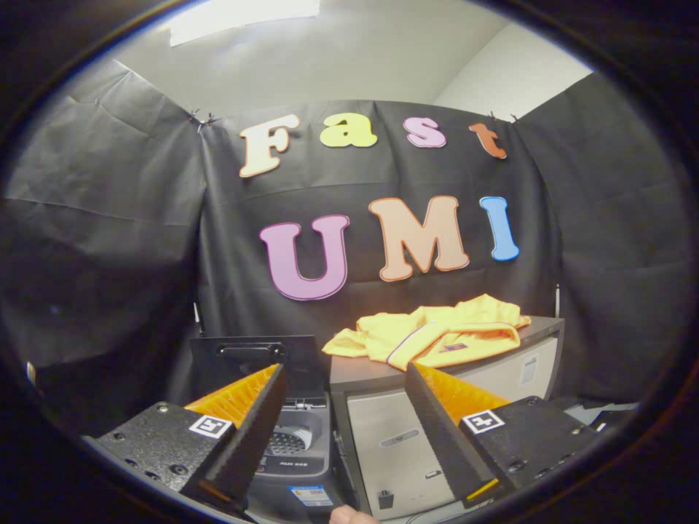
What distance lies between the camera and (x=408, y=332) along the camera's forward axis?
1.083ft

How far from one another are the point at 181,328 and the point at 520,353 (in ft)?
2.809

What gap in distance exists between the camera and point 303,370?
52.0 centimetres

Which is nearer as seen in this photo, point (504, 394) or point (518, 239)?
point (504, 394)

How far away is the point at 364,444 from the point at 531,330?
316mm

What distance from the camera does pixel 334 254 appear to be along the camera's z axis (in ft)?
2.512

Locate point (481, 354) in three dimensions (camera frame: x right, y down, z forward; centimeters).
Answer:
(16.1, 12.8, 23.7)

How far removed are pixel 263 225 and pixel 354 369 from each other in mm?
672

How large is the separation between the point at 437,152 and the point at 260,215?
2.466 feet

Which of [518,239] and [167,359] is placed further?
[518,239]

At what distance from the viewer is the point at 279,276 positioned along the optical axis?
2.561 ft

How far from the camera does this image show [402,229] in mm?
750

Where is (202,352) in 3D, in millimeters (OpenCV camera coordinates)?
(-382, 265, 491)

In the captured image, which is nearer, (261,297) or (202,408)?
(202,408)

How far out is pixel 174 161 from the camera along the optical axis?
579mm

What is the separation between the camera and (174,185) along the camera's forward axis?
1.943ft

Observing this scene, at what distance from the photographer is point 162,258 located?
519mm
